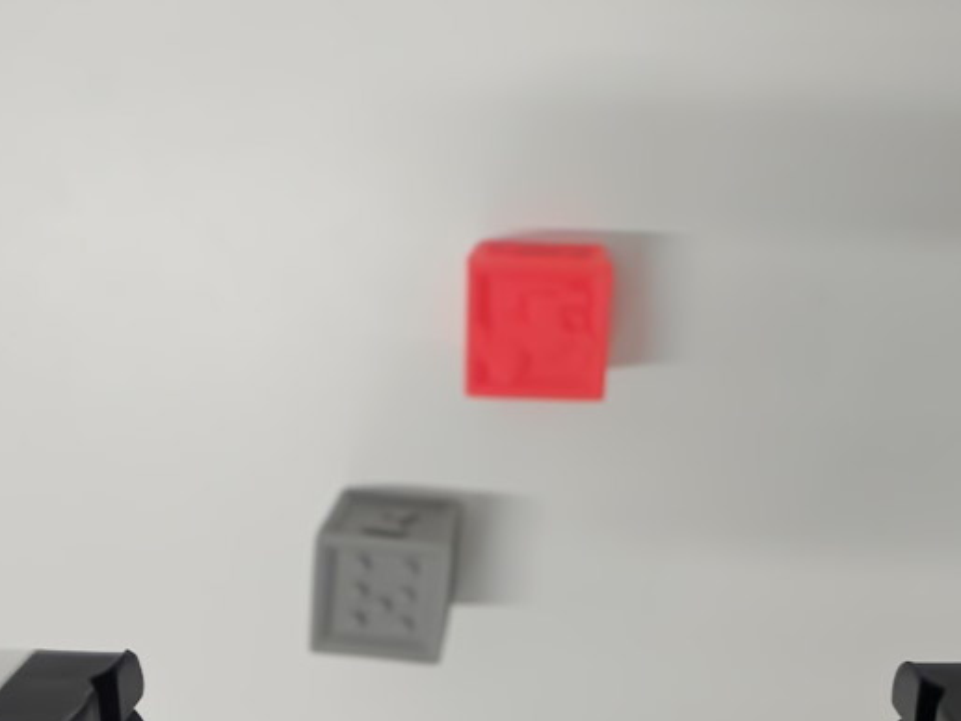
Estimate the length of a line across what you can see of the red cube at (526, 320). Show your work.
Physical span ≈ 5.3 cm
Opposite edges: (470, 319), (609, 322)
Apparent span = √((609 − 470)² + (322 − 319)²) = 139 px
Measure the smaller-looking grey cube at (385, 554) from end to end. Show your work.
Physical span ≈ 7.3 cm
Opposite edges: (376, 654), (392, 493)
Apparent span = √((392 − 376)² + (654 − 493)²) = 162 px
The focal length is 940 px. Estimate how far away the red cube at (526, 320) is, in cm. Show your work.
Depth = focal length × physical span ÷ apparent span = 940 × 5.3 ÷ 139 = 35.8 cm
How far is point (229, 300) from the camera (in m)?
0.405
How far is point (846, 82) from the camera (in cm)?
37.9
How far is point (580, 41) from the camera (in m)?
0.376
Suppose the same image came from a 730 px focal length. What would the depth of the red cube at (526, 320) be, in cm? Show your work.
Depth = focal length × physical span ÷ apparent span = 730 × 5.3 ÷ 139 = 27.8 cm
